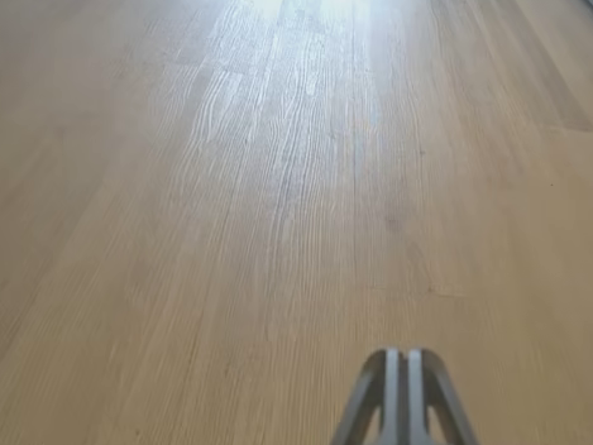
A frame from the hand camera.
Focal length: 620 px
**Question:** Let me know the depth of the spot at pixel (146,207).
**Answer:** Its depth is about 90.9 centimetres.

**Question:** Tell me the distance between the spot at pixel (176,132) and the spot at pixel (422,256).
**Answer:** Close to 46.5 centimetres.

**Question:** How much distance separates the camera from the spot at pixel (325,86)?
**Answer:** I'd estimate 127.6 centimetres.

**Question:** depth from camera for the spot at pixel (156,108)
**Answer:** Looks like 113.7 centimetres.

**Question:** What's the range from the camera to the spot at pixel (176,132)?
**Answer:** It's roughly 108.0 centimetres from the lens.

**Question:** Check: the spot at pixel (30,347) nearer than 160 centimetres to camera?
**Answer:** yep

